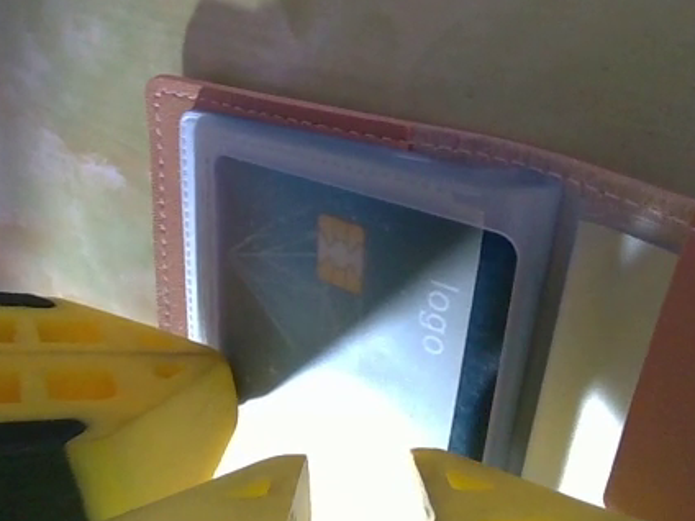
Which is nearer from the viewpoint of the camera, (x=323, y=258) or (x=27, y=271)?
(x=323, y=258)

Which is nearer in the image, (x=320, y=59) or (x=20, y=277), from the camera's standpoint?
(x=320, y=59)

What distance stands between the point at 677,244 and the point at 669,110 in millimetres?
17

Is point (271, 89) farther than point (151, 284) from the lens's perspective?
No

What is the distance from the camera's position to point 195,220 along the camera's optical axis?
116 millimetres

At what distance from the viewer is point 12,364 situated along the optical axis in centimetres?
9.8

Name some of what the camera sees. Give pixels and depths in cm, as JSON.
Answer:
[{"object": "card", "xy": [359, 305], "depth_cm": 9.6}]

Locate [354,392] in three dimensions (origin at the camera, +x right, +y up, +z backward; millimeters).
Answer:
(1, -21, -103)

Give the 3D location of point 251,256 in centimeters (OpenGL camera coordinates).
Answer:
(-1.6, 0.1, -10.8)

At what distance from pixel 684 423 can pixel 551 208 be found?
3.0cm

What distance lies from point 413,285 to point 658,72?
0.041 metres

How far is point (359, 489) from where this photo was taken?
0.112m

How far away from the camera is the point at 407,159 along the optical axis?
8.9 cm

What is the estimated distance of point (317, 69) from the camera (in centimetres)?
10.7

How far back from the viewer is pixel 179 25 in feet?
0.401

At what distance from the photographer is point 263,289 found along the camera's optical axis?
0.355 ft

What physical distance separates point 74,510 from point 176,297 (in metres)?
0.063

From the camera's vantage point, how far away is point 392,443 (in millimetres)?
102
